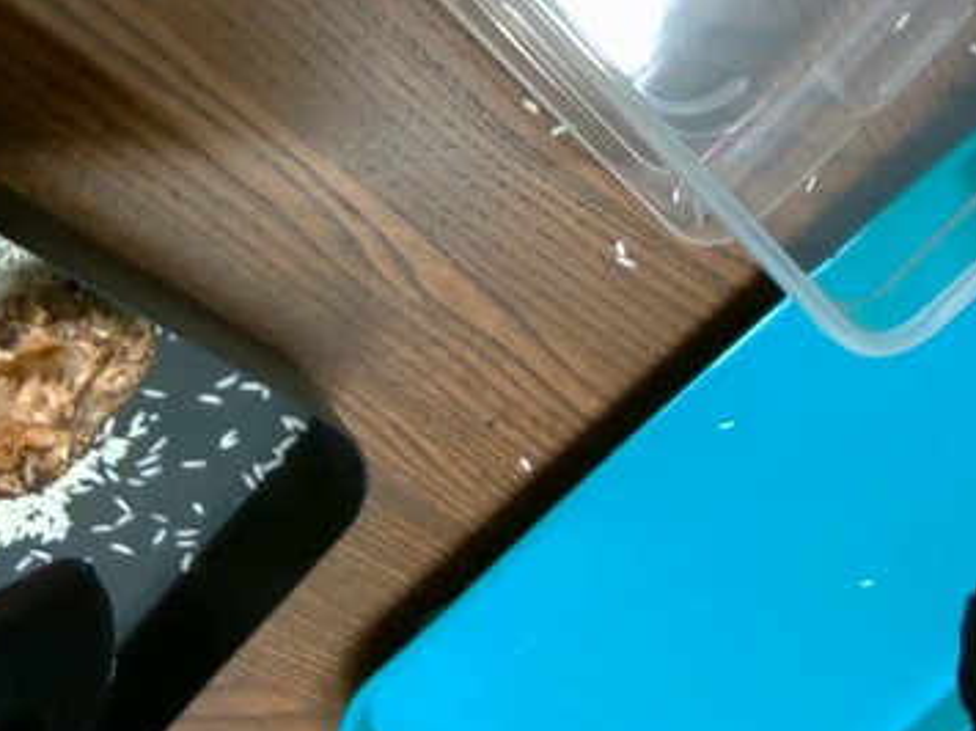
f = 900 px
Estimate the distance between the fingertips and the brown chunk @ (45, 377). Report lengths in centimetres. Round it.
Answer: 17 cm away.
